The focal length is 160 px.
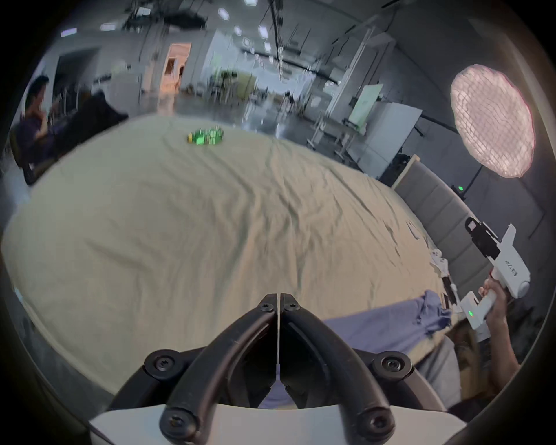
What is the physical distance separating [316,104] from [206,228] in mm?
7531

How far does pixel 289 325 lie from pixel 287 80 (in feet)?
24.660

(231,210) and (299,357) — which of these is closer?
(299,357)

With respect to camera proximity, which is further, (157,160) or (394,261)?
(394,261)

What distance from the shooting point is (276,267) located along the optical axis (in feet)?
0.970

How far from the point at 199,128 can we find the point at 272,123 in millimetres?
3723

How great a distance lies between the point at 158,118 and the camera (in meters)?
0.669

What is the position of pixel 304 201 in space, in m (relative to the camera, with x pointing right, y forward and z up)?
(0.079, 0.493, 0.067)

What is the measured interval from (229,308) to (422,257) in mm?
841

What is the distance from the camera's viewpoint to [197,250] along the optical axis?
0.853ft

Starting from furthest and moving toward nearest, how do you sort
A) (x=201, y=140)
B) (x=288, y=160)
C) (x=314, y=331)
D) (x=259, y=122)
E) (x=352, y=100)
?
(x=352, y=100) → (x=259, y=122) → (x=288, y=160) → (x=201, y=140) → (x=314, y=331)

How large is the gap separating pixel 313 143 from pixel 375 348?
3.794m

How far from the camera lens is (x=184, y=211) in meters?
0.306

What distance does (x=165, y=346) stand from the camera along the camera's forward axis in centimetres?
13.9

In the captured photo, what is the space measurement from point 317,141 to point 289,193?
11.879 feet

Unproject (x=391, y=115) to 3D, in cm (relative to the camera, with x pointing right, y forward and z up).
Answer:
(233.9, 238.4, 222.2)

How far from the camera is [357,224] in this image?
0.521 m

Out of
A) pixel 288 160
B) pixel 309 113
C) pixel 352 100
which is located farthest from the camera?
pixel 309 113

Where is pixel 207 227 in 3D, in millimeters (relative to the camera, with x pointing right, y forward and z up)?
(-136, 301, -8)

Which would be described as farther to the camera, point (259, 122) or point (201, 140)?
point (259, 122)

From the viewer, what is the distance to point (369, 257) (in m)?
0.422

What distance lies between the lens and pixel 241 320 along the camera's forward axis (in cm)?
7.4

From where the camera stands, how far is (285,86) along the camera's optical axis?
510.8cm
